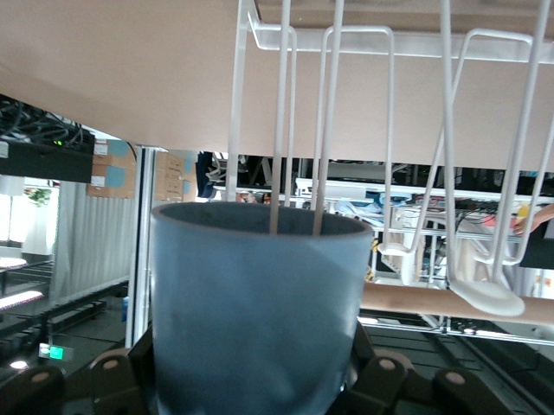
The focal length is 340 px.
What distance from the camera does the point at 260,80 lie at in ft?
1.139

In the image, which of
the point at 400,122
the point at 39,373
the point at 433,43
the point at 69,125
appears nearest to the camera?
the point at 39,373

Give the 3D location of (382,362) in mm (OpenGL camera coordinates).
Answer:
(34, -51, -111)

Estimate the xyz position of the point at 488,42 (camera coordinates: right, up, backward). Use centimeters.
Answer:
(14.1, 11.4, -22.5)

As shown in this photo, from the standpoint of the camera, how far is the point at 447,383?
100 mm

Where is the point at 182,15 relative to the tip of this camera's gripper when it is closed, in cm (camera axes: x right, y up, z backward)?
(-5.8, 20.1, -7.0)

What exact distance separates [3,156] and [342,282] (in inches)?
30.48

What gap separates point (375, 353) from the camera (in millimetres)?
119

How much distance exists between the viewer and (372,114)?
43.7cm

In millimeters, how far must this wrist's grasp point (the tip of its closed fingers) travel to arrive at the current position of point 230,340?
76

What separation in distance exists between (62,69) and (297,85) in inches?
9.90

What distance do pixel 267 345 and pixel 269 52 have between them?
0.256m

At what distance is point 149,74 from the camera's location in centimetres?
35.4

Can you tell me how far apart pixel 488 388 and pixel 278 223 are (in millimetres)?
93

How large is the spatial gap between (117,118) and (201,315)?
0.571 meters

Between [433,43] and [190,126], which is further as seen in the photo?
[190,126]

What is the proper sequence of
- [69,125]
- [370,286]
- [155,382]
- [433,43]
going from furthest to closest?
[69,125] → [433,43] → [370,286] → [155,382]

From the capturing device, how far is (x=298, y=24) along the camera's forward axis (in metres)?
0.234

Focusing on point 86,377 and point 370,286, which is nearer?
point 86,377

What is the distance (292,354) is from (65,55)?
1.180 feet

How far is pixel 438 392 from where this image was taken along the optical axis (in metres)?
0.101

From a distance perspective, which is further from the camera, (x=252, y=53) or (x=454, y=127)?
(x=454, y=127)

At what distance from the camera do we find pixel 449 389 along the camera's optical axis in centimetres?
9.7

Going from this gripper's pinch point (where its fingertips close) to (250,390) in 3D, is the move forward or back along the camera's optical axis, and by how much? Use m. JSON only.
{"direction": "back", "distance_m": 0.068}

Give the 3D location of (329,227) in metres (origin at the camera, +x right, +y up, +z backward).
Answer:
(0.021, -0.007, -0.144)

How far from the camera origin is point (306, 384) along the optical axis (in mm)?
101

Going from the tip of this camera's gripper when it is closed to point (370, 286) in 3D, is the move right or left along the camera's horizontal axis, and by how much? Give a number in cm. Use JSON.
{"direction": "right", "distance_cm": 5.7}
